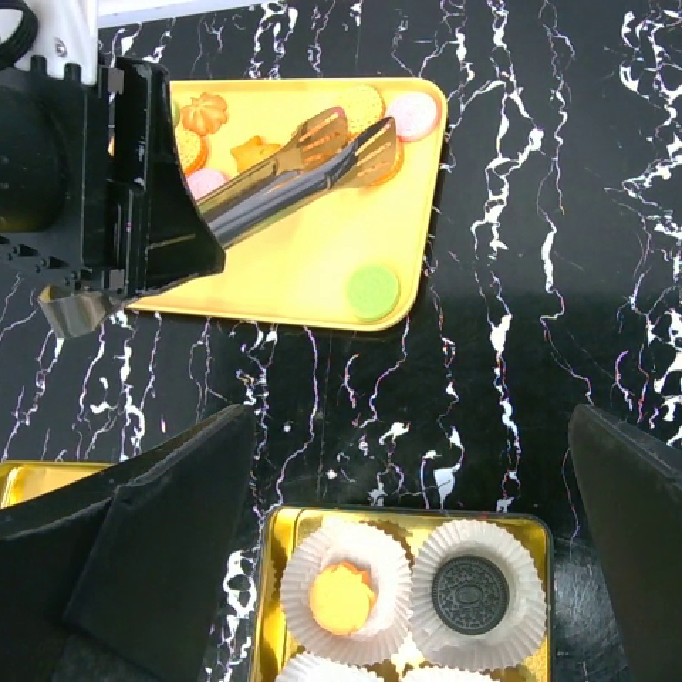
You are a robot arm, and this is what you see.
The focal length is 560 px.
Q1. Were the photo reflected across its horizontal midline, where would the black cookie at (468, 594) end up, left or right?
A1. right

Q2. In an unmirrored copy of the camera image, which side of the orange cookie at (341, 598) would the black cookie at (468, 594) appear on: right or left?
A2. right

